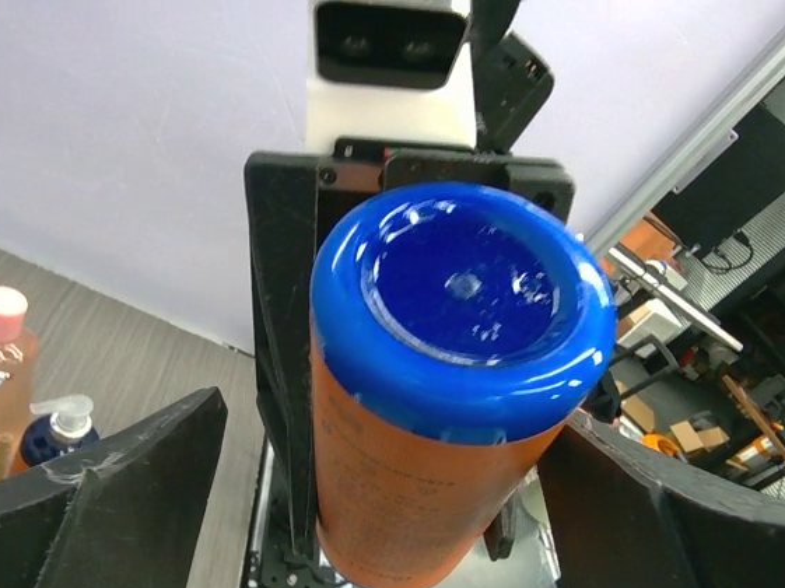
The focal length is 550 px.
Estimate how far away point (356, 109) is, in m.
0.18
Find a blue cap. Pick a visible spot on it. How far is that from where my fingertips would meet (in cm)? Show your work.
Where the fingertips would meet: at (376, 400), depth ≈ 14.9 cm
Blue cap: at (462, 301), depth ≈ 9.3 cm
Forward = object depth - fingertip depth = 9.3 - 14.9 = -5.6 cm
Right of the fingertips ≈ 1.5 cm
Down from the fingertips ≈ -2.3 cm
Distance = sqrt(forward^2 + right^2 + down^2) = sqrt((-5.6)^2 + 1.5^2 + (-2.3)^2) = 6.2 cm
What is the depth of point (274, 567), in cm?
60.0
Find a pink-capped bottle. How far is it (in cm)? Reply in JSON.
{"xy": [0, 319], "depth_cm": 40.2}
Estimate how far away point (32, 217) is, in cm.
72.3
